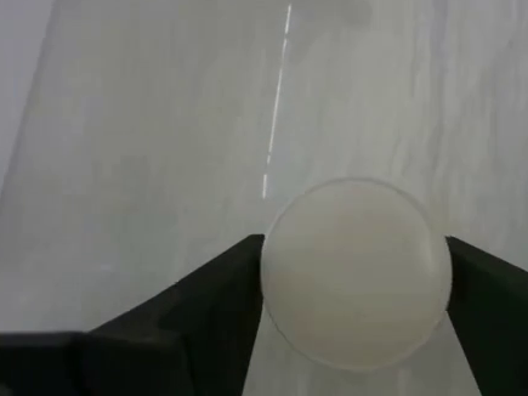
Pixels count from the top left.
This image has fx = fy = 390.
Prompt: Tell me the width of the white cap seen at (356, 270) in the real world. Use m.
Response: 0.040 meters

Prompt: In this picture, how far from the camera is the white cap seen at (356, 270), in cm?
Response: 8.7 centimeters

